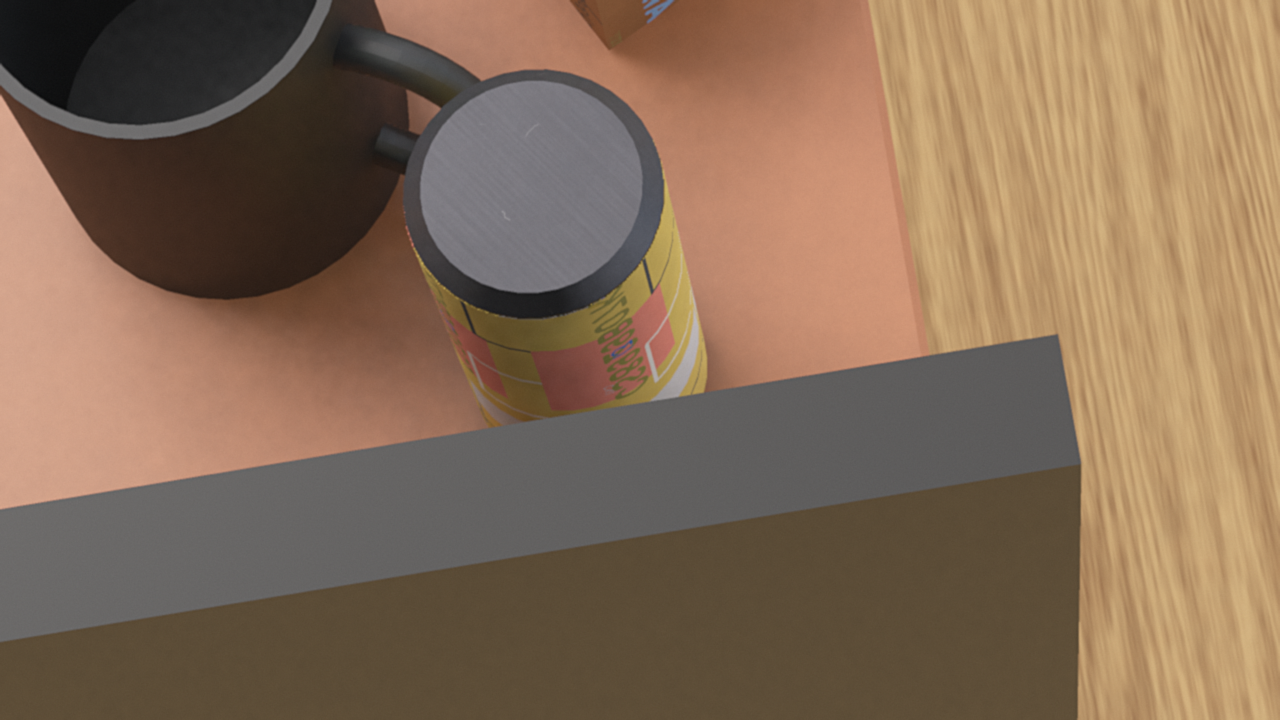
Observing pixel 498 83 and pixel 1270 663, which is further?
pixel 1270 663

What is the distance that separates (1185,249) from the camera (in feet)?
6.897

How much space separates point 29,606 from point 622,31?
1.428 feet

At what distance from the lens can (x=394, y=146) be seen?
109.9cm

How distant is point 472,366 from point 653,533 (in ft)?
1.087

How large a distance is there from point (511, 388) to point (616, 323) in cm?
4.4

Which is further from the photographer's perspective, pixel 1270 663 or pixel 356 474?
pixel 1270 663

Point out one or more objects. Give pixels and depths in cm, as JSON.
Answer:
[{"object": "mug", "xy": [235, 162], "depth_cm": 104.3}]

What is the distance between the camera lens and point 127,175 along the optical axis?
104.3 cm

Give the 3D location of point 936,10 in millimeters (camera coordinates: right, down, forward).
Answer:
(130, -153, 2143)

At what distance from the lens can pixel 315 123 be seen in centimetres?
105.3

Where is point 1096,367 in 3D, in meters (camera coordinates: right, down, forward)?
(0.195, 0.003, 2.090)

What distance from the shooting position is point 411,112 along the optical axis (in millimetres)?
1135

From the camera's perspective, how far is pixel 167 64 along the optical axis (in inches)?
44.84

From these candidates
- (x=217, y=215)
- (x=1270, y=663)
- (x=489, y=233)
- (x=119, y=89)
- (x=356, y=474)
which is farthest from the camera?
(x=1270, y=663)

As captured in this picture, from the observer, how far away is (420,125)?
44.64 inches

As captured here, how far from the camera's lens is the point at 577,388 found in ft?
3.381

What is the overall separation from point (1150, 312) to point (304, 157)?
1074 millimetres
